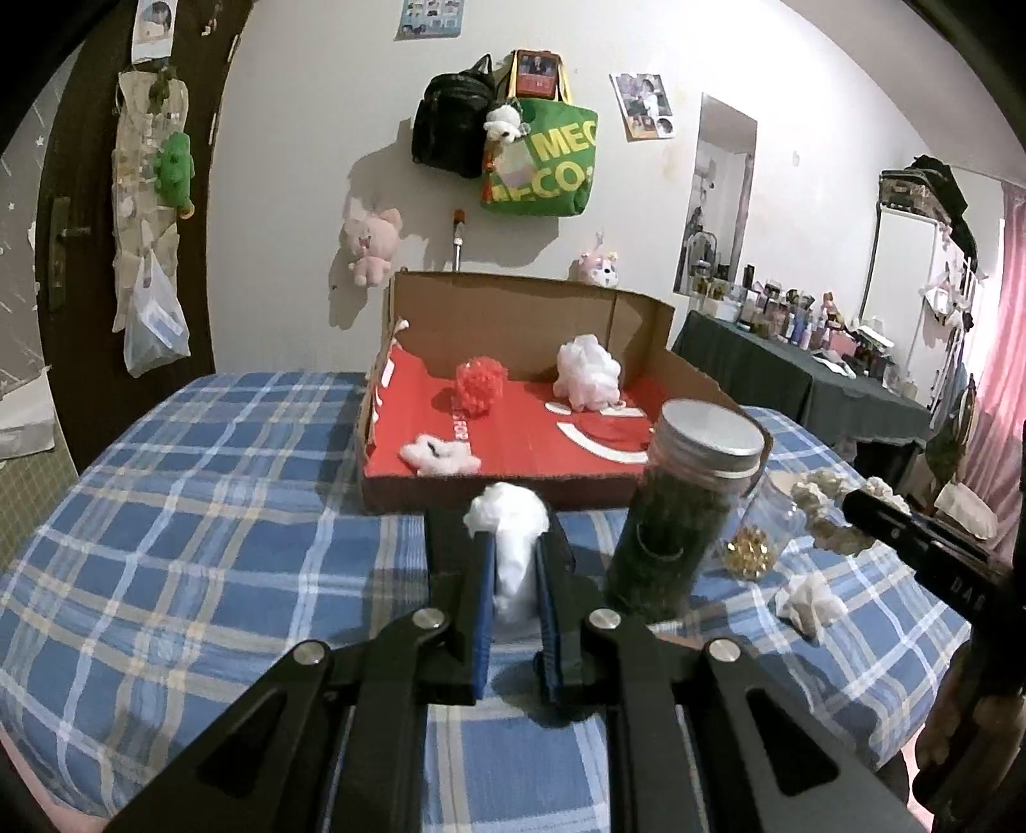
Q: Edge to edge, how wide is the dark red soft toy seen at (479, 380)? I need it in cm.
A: Around 4.9 cm across.
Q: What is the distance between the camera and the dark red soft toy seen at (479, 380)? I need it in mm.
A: About 401 mm.
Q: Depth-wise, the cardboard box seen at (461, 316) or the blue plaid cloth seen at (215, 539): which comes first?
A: The blue plaid cloth sits closer.
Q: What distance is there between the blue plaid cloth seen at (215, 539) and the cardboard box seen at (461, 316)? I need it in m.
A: I get 0.364 m.
